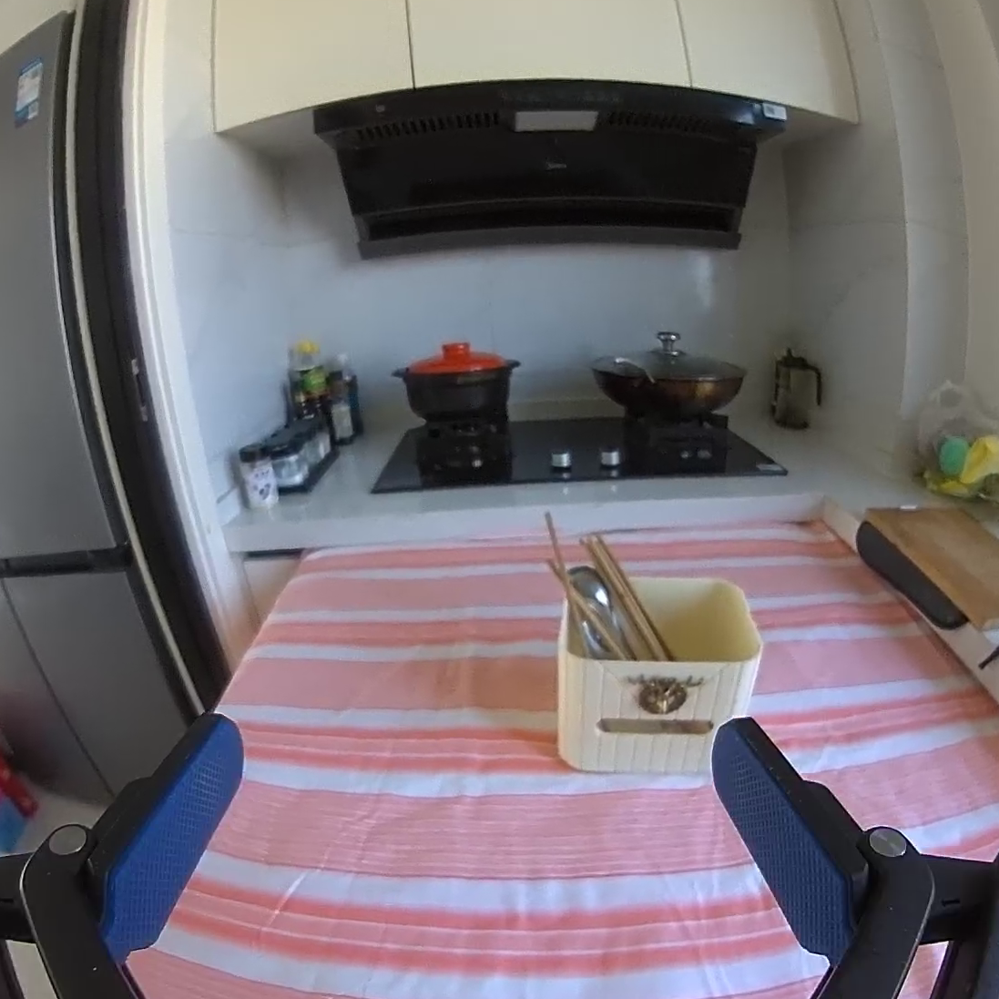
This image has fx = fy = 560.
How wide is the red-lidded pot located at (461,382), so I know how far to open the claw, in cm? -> 20.1cm
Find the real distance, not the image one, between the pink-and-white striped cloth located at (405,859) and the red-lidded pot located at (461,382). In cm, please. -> 83.3cm
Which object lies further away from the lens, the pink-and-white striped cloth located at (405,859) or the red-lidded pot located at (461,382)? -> the red-lidded pot
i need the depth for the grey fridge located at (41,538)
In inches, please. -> 33.7in
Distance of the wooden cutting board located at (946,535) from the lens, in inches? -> 24.2in
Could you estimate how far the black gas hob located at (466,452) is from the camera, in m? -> 1.068m
